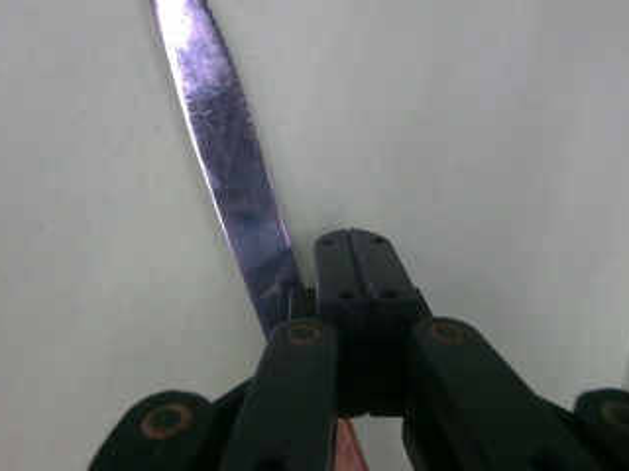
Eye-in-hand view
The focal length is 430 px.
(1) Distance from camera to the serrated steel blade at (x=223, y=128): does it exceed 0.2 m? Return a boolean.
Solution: false
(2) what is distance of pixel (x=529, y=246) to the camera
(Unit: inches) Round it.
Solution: 5 in
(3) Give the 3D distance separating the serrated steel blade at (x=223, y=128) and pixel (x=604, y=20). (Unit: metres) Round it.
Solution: 0.13 m
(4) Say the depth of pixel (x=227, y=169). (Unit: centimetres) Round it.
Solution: 10 cm
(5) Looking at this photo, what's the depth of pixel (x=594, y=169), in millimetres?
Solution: 133 mm
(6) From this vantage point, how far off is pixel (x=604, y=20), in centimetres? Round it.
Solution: 13 cm
